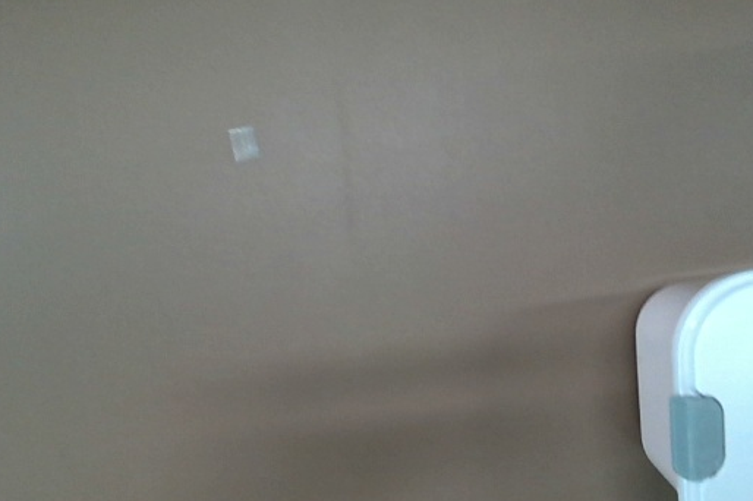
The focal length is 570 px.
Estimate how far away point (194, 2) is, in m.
0.531
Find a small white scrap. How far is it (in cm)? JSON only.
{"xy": [243, 144], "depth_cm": 55.0}
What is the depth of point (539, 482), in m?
0.603
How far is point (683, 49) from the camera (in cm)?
53.9
